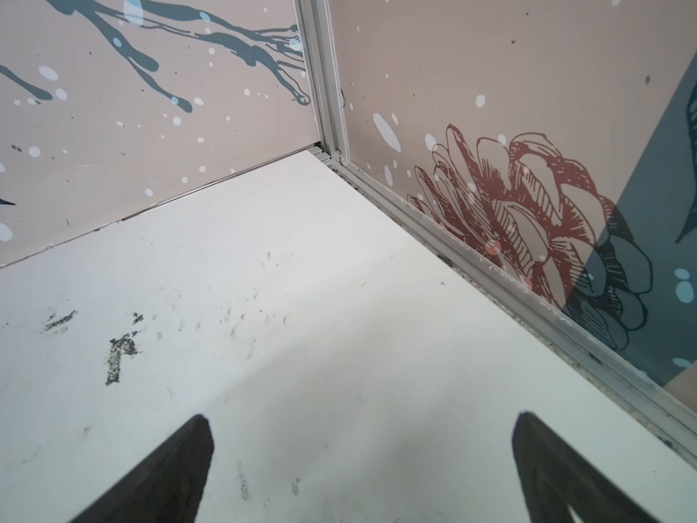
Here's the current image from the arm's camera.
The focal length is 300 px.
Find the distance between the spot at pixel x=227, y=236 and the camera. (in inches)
14.4 in
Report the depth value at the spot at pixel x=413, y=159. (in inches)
15.2 in
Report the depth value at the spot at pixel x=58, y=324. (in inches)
12.1 in
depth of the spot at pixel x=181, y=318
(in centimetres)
29.0 cm
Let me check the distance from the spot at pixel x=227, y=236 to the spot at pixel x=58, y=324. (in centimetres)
16.9 cm
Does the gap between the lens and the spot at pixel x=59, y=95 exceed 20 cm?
yes
